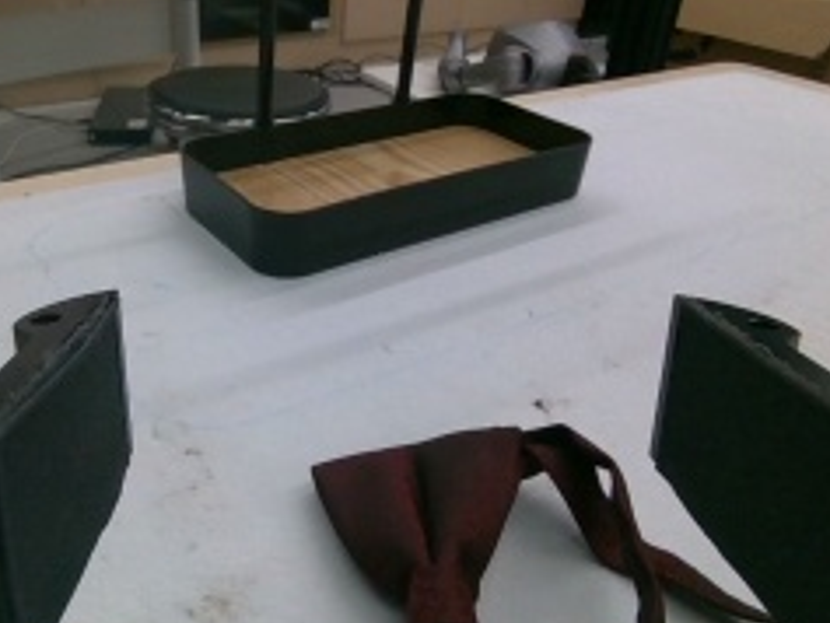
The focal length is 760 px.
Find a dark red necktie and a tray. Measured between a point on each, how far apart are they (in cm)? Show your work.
Dark red necktie: pixel (418, 498), depth ≈ 19.2 cm
Tray: pixel (306, 176), depth ≈ 39.1 cm
Offset in the image plane ≈ 11.9 cm
Depth offset = 39.1 − 19.2 = 19.9 cm
Distance = √(offset in the image plane² + depth offset²) = √(11.9² + 19.9²) = 23.2 cm
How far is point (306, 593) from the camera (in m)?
0.189
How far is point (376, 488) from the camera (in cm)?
19.6
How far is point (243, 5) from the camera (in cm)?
274.8
